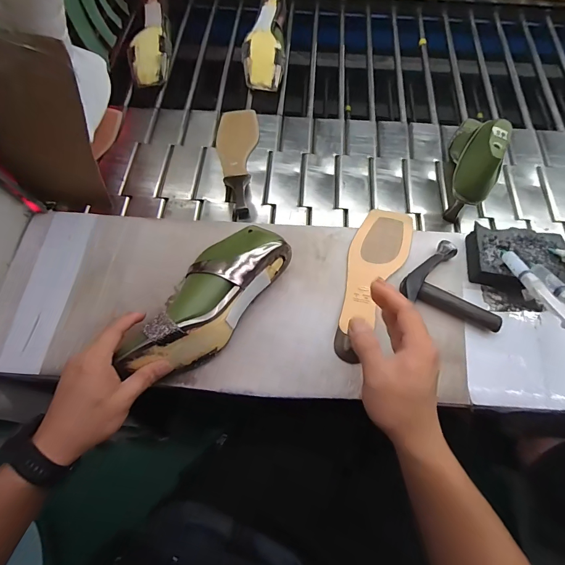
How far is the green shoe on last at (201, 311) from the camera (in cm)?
43.9
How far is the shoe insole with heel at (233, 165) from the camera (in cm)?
63.3
